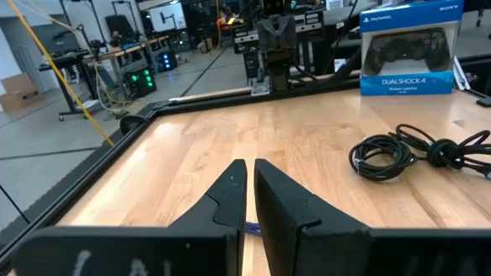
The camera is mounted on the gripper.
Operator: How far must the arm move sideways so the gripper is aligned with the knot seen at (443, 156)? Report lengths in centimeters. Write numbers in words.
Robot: Twenty-seven centimetres to the right.
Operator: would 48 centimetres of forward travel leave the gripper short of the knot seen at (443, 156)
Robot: No.
